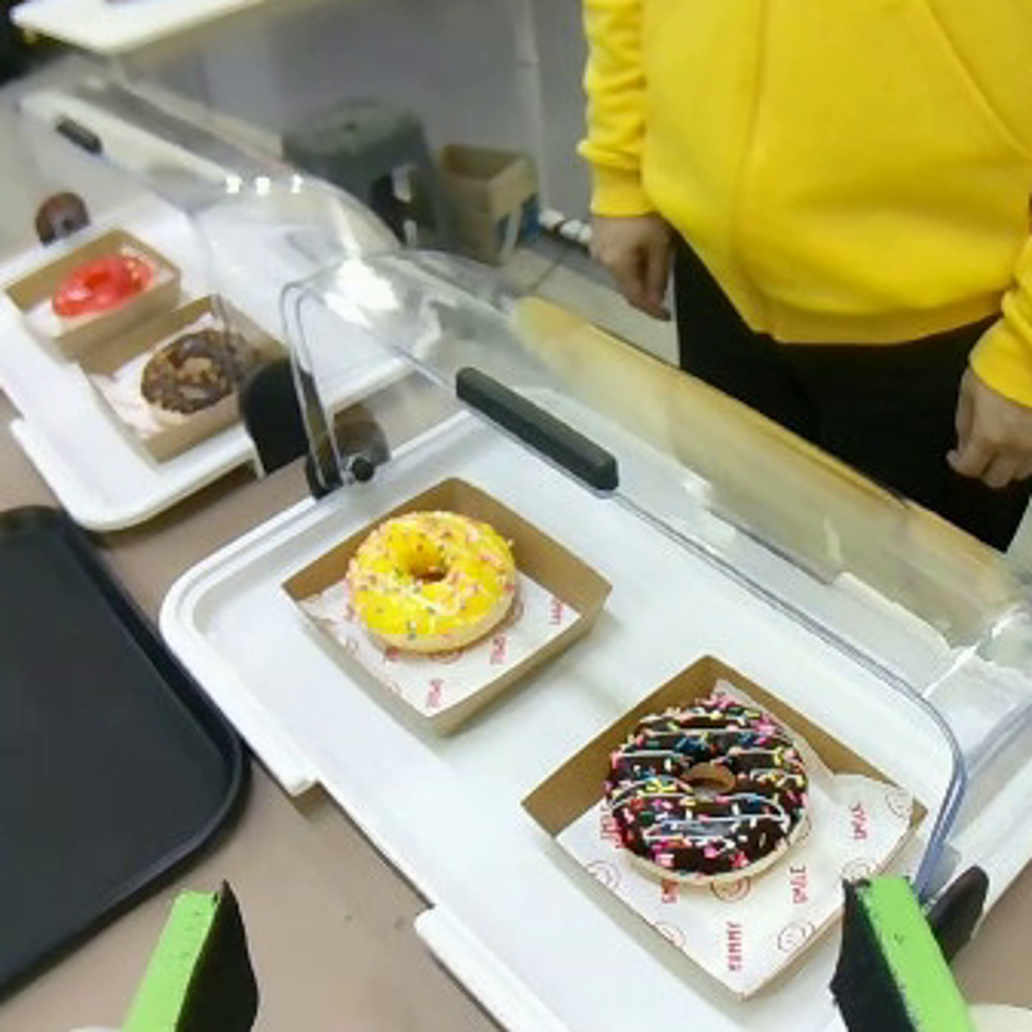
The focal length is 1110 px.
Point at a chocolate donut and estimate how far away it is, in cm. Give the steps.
Pixel: (705, 782)
Edge pixels: (615, 819), (802, 760)
Size in pixels = sqrt((802 - 615)**2 + (819 - 760)**2) = 196 px
Physical size ~ 9.0 cm
Distance = focal length * physical size / size in pixels = 1110 * 9.0 / 196 = 51.0 cm
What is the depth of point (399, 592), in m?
0.595
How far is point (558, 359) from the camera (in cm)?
49.6
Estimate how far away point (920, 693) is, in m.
0.359
